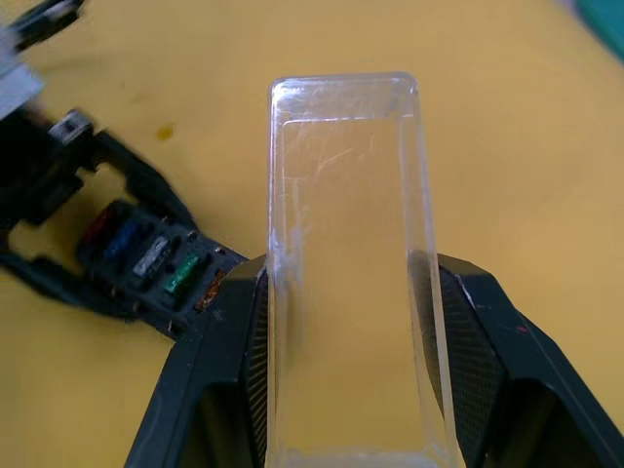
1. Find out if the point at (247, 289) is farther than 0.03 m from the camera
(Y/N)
Y
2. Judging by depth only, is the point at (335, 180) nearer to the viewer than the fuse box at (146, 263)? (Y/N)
Y
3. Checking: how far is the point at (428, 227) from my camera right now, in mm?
92
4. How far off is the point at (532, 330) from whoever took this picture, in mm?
64
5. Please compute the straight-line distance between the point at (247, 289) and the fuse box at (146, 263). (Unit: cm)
12
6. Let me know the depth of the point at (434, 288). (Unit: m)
0.08
